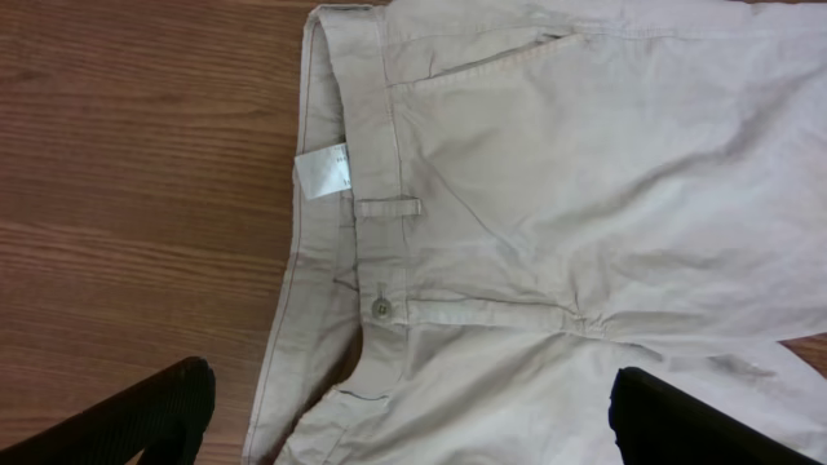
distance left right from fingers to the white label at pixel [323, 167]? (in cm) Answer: That's 7.6cm left.
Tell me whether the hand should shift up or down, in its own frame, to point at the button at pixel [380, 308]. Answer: For pointing at the button at pixel [380, 308], the required vertical shift in the tool frame is down.
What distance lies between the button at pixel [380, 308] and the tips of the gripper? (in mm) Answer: The fingertips are 276mm from the button at pixel [380, 308].
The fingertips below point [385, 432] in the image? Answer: No.
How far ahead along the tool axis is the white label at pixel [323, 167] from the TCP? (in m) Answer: Roughly 0.268m ahead of the tips.
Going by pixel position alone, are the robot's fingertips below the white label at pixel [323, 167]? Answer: Yes.
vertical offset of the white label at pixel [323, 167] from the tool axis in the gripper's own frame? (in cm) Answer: The up/down move of the end effector in its own frame that lines it up with the white label at pixel [323, 167] is 3.2cm down.
